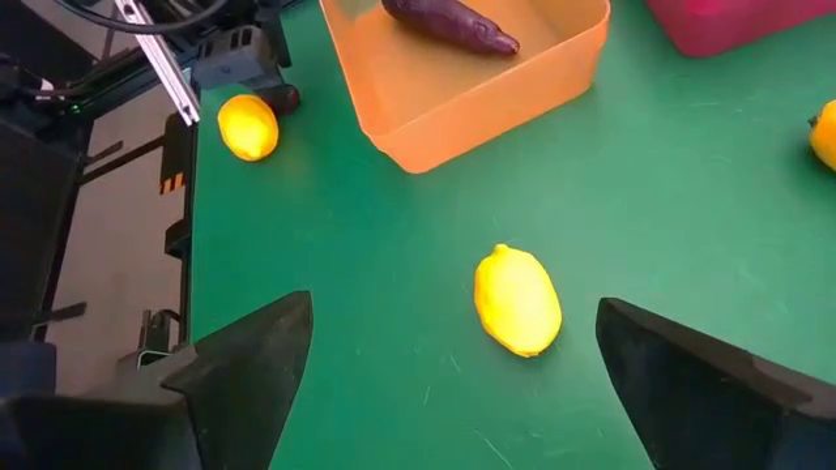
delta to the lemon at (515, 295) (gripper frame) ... 0.044 m right, then 0.062 m down, then 0.122 m forward
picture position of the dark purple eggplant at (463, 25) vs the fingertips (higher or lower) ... higher
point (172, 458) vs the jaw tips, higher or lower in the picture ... lower
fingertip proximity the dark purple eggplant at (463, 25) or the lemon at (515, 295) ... the lemon
